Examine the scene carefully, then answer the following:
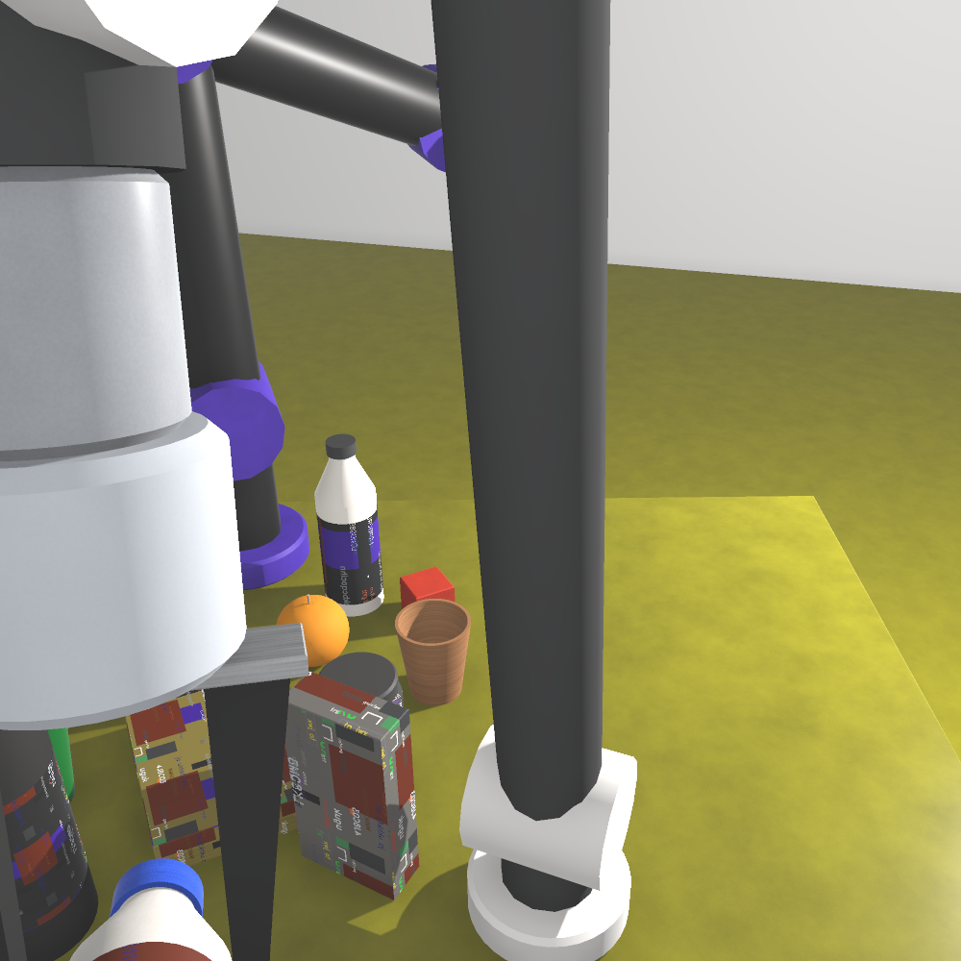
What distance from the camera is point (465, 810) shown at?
26.97 inches

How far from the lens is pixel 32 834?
67.4cm

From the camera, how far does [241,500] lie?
108.9cm

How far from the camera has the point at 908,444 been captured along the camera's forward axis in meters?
2.707

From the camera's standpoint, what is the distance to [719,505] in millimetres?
1254

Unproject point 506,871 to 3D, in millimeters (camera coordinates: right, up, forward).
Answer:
(19, -279, 724)

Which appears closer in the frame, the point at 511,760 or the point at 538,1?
the point at 538,1

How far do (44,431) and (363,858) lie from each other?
0.623m

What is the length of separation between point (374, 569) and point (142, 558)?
0.843 meters

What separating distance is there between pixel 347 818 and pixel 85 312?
23.90 inches

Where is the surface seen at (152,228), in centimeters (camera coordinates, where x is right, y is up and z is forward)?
(-7.2, 5.5, 22.1)

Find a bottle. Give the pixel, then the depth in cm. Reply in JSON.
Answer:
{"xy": [349, 530], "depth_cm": 101.8}

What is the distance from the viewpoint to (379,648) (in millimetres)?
1025

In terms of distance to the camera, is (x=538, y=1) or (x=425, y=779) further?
(x=425, y=779)

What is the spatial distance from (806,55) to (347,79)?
2990 mm

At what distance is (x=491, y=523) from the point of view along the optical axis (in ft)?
1.736

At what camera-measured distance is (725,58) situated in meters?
3.584

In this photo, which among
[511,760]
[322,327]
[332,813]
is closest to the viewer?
[511,760]
